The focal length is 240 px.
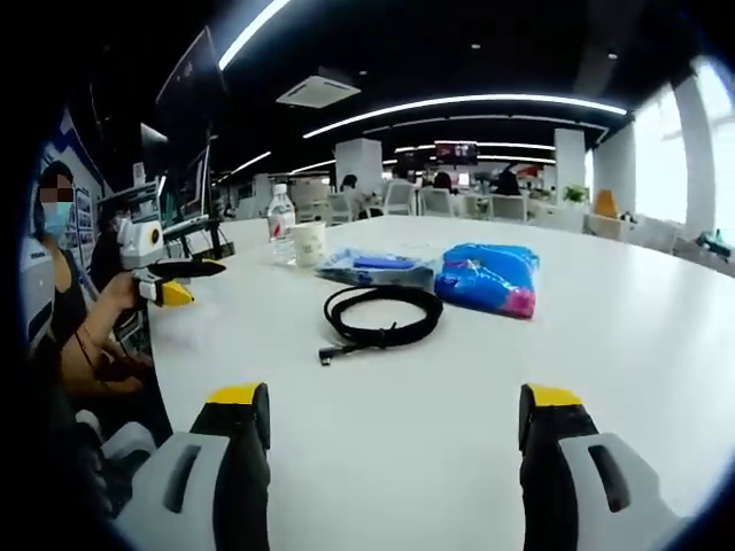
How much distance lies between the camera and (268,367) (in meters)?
0.20

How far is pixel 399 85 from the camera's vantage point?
9.599 feet

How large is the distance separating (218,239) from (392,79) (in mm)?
3527

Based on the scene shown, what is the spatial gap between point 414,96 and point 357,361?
4.45 meters

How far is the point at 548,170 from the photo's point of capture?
3.88m

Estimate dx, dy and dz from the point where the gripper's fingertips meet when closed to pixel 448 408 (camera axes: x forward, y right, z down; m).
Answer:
(0.027, 0.031, 0.037)

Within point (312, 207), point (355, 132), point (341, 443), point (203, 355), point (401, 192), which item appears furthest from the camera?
point (355, 132)

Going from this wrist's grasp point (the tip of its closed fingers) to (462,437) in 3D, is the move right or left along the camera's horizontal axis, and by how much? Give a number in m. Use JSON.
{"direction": "right", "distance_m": 0.035}

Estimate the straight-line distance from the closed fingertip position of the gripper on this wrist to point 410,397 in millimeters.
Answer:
52

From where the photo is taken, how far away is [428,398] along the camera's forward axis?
6.50 inches

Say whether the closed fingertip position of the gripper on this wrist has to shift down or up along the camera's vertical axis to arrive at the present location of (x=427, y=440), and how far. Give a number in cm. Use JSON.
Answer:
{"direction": "down", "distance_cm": 4.7}

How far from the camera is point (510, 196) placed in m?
2.14

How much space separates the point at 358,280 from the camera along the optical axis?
37.7 cm

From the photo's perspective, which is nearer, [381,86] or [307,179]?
[381,86]

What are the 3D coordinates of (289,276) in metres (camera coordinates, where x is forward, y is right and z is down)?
(0.437, -0.191, -0.008)

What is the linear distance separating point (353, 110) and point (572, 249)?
4.58m

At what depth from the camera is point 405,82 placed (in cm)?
281.8

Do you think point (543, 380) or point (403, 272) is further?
point (403, 272)

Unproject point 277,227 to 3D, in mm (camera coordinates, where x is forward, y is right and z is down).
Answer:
(469, -239, -111)

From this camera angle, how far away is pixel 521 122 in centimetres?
352.6

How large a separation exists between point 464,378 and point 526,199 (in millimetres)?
2490

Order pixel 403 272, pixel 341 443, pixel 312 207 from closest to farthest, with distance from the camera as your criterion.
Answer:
pixel 341 443 → pixel 403 272 → pixel 312 207

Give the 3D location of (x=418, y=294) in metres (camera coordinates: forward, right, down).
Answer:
(0.307, 0.036, 0.018)

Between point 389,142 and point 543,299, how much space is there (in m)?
5.64

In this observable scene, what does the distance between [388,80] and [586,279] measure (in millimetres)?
3911

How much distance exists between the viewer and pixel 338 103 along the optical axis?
11.256 feet

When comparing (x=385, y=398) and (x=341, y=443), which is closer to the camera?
(x=341, y=443)
